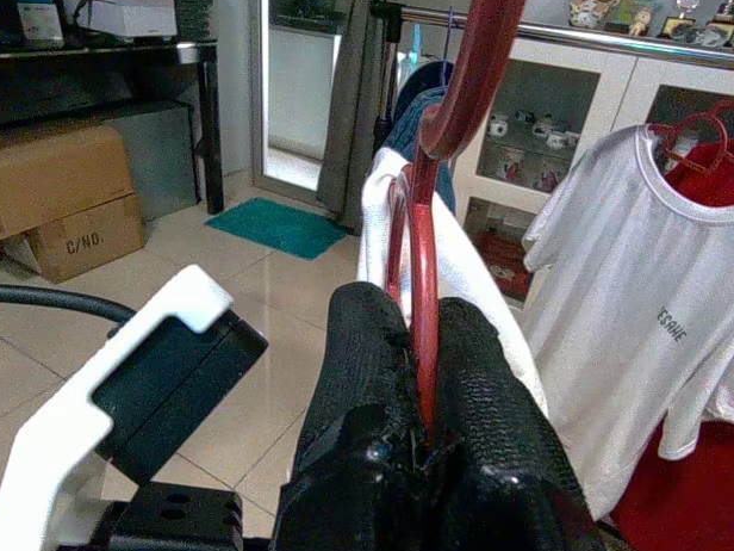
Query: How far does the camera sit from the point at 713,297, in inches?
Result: 22.1in
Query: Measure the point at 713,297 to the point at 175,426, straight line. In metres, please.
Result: 0.634m
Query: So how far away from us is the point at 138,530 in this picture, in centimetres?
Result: 11.9cm
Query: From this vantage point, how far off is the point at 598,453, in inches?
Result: 28.0in
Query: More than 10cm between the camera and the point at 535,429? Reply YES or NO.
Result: NO
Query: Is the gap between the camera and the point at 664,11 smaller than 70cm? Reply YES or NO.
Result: NO
